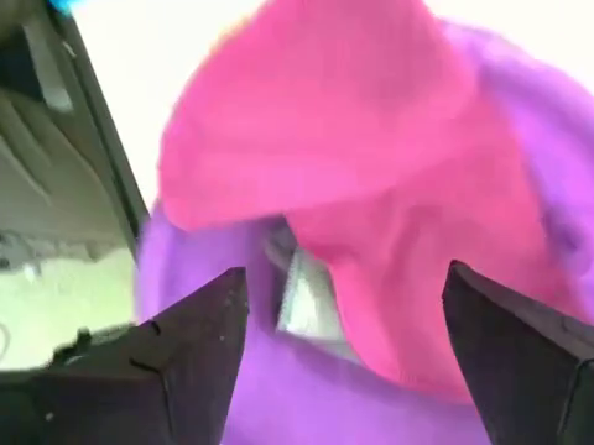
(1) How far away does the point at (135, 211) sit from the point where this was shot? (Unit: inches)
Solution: 10.3 in
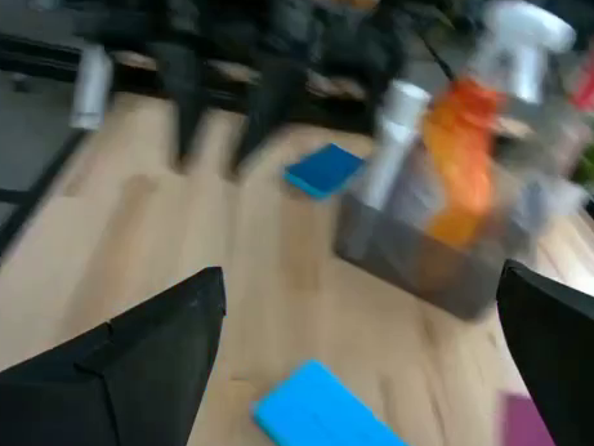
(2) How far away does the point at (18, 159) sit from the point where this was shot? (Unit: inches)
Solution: 66.3 in
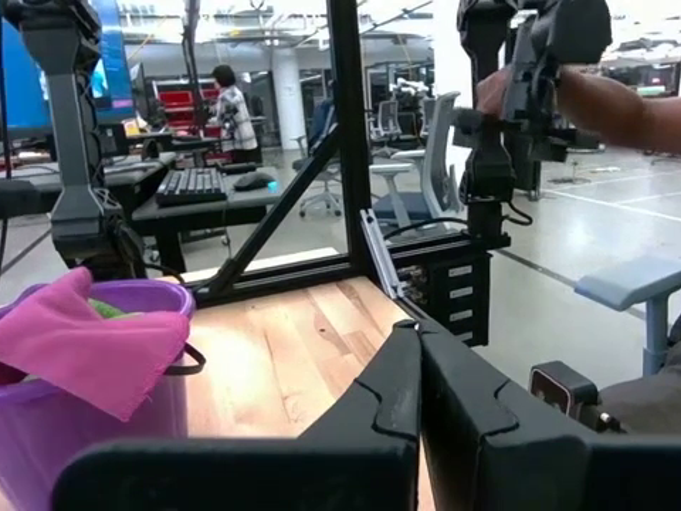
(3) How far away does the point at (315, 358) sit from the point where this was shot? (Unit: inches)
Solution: 17.1 in
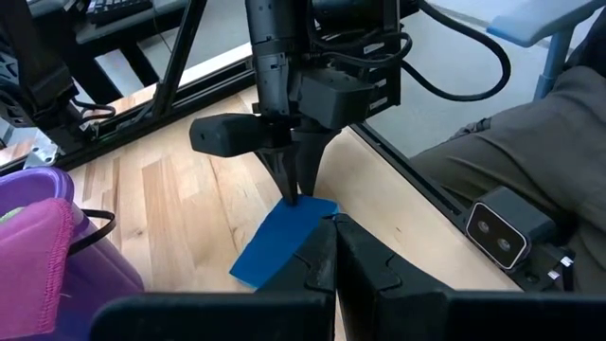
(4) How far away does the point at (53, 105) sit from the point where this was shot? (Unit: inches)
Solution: 16.8 in
